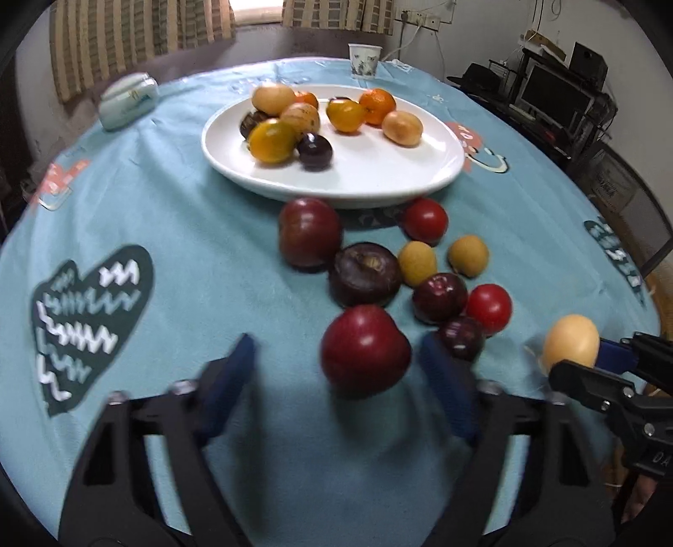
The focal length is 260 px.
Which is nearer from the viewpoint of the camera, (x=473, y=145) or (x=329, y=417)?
(x=329, y=417)

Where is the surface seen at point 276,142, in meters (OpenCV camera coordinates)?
(-0.048, -0.101, 0.188)

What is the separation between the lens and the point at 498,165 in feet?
0.879

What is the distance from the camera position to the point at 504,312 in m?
0.117

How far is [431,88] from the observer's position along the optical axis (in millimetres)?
437

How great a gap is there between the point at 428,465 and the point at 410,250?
120 mm

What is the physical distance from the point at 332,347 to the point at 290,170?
6.35 inches

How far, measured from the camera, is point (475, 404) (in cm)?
6.4

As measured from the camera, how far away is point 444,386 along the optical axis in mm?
80

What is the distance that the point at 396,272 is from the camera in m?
0.140

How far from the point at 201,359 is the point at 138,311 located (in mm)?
58

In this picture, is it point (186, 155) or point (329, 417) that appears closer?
point (329, 417)

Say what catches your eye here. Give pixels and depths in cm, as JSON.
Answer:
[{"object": "large red plum", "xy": [365, 349], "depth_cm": 9.7}]

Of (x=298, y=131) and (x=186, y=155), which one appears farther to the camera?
(x=186, y=155)

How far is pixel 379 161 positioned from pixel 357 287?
0.150 m

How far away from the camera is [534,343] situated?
13.3cm

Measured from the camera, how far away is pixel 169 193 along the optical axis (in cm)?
19.1

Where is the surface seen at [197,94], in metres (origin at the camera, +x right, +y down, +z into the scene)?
(-0.276, -0.344, 0.374)
